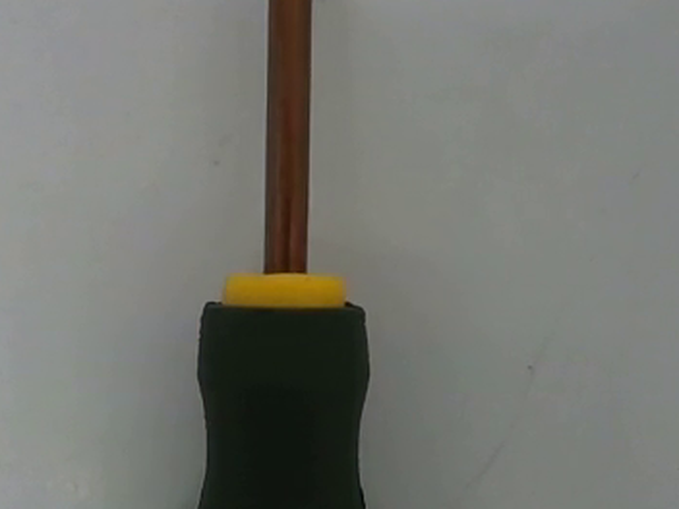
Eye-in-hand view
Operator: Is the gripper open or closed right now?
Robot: I can't tell, because no gripper fingers are visible in the photo.
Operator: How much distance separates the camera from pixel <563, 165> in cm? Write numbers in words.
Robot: ten centimetres
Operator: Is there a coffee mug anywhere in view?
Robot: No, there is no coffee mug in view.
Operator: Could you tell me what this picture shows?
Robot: It shows what looks like a screwdriver, with a dark handle, a yellow collar and a copper-brown shaft, against a plain pale grey surface.
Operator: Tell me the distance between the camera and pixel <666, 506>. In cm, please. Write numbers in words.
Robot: ten centimetres
